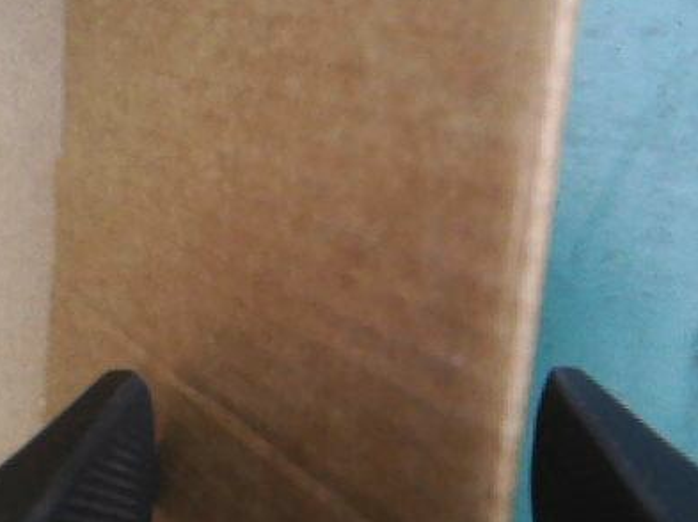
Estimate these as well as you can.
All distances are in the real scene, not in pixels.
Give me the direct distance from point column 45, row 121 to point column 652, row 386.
0.14 m
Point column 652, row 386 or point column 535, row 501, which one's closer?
Going with point column 535, row 501.
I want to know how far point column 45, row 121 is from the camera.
Maybe 0.19 m.
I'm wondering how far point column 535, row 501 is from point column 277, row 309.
About 0.04 m apart.
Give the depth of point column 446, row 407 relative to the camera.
The depth is 0.09 m.
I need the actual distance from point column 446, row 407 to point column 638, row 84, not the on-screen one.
About 0.12 m apart.
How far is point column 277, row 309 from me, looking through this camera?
Depth: 0.11 m.
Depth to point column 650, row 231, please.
Estimated at 0.18 m.
